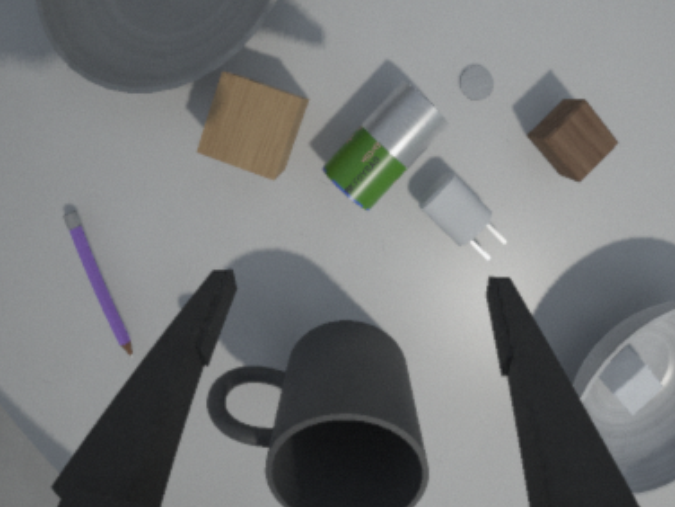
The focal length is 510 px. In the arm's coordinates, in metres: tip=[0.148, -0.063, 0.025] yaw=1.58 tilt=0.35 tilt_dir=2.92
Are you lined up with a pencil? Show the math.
Pencil: pixel (97, 281)
Where the gripper would land: (357, 202)
Gap right in the image ~ -0.159 m
Gap up in the image ~ -0.055 m
Image right, in the arm's axes = (cos(yaw), sin(yaw)) = (cos(1.58), sin(1.58)) = (-0.009, 1.000)
Image up, in the arm's axes = (-sin(yaw), cos(yaw)) = (-1.000, -0.009)
Move = gap right * image right + gap up * image up = -0.159 * (-0.009, 1.000) + (-0.055) * (-1.000, -0.009) = (0.056, -0.159) m
New position = tip + move = (0.148, -0.063) + (0.056, -0.159) = (0.204, -0.222) m
Length of the move = sqrt(0.056**2 + (-0.159)**2) = 0.169 m
Lined up (within 0.02 m)? 0.169 >= 0.02, so no
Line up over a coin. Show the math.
Coin: pixel (476, 83)
Where the gripper would land: (357, 202)
Gap right in the image ~ 0.065 m
Gap up in the image ~ 0.060 m
Image right, in the arm's axes = (cos(yaw), sin(yaw)) = (cos(1.58), sin(1.58)) = (-0.009, 1.000)
Image up, in the arm's axes = (-sin(yaw), cos(yaw)) = (-1.000, -0.009)
Move = gap right * image right + gap up * image up = 0.065 * (-0.009, 1.000) + 0.060 * (-1.000, -0.009) = (-0.061, 0.064) m
New position = tip + move = (0.148, -0.063) + (-0.061, 0.064) = (0.087, 0.001) m
Length of the move = sqrt((-0.061)**2 + 0.064**2) = 0.088 m
Already lined up (within 0.02 m)? 0.088 >= 0.02, so no
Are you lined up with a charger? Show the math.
Charger: pixel (456, 211)
Where the gripper would land: (357, 202)
Gap right in the image ~ 0.052 m
Gap up in the image ~ -0.006 m
Image right, in the arm's axes = (cos(yaw), sin(yaw)) = (cos(1.58), sin(1.58)) = (-0.009, 1.000)
Image up, in the arm's axes = (-sin(yaw), cos(yaw)) = (-1.000, -0.009)
Move = gap right * image right + gap up * image up = 0.052 * (-0.009, 1.000) + (-0.006) * (-1.000, -0.009) = (0.006, 0.052) m
New position = tip + move = (0.148, -0.063) + (0.006, 0.052) = (0.154, -0.011) m
Length of the move = sqrt(0.006**2 + 0.052**2) = 0.052 m
Lined up (within 0.02 m)? 0.052 >= 0.02, so no
